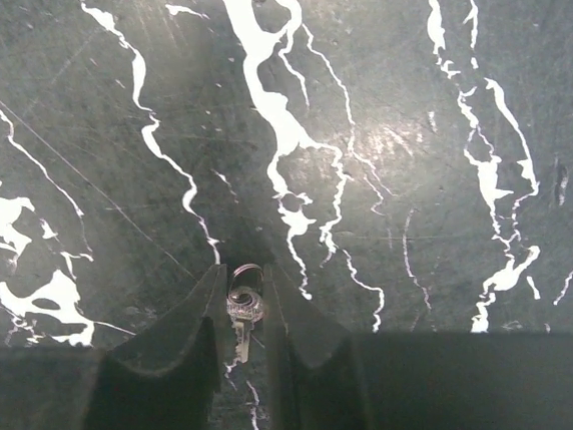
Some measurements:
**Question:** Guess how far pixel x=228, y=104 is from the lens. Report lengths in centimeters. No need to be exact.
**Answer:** 13cm

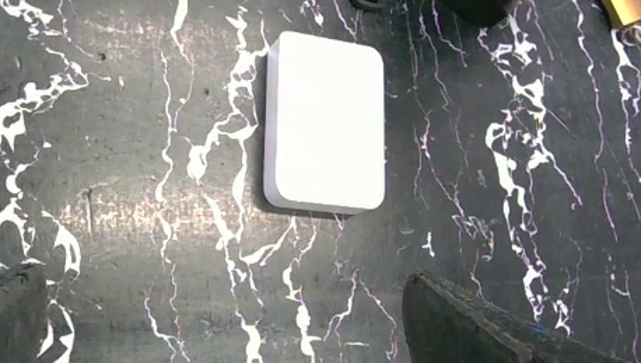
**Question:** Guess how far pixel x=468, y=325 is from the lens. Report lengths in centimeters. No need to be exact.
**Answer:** 11cm

